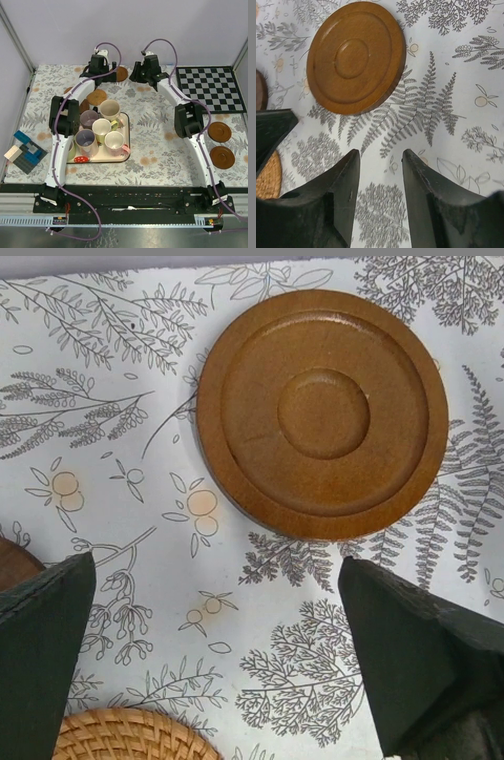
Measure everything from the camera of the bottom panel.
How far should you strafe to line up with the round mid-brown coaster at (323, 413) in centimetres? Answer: 4.5 cm to the right to line up with the round mid-brown coaster at (323, 413).
